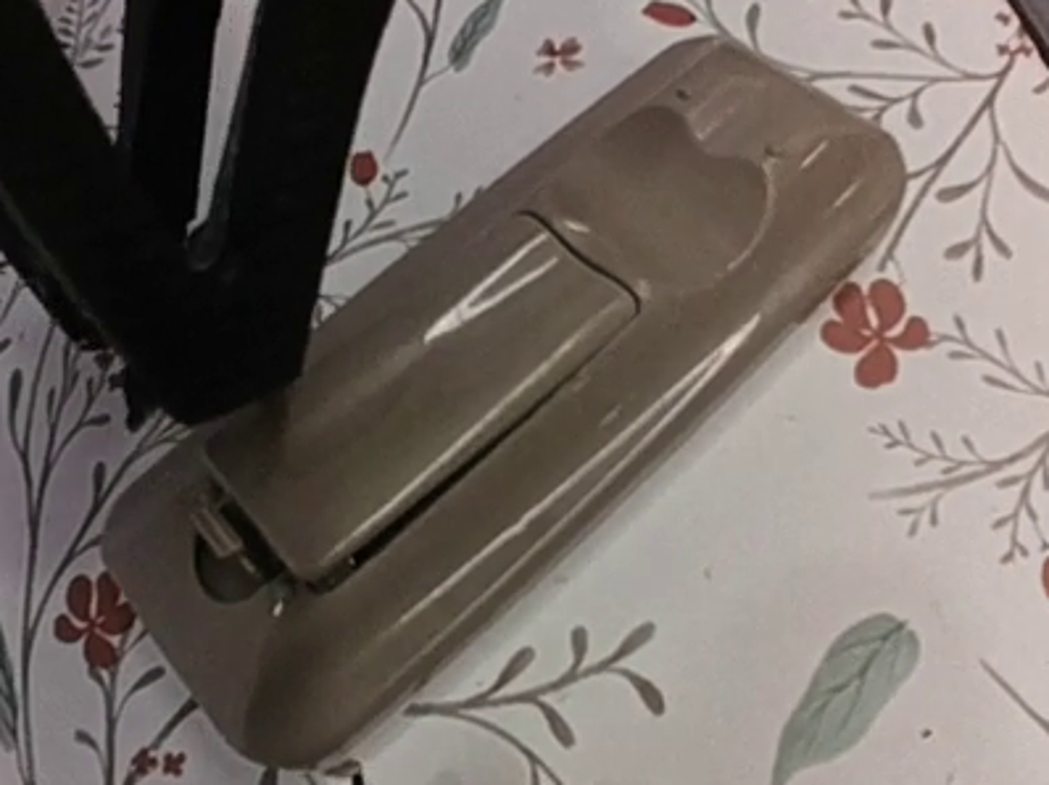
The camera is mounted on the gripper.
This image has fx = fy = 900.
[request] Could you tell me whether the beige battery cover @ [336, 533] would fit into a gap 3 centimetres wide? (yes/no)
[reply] No
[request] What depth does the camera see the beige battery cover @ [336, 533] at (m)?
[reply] It's 0.103 metres away.
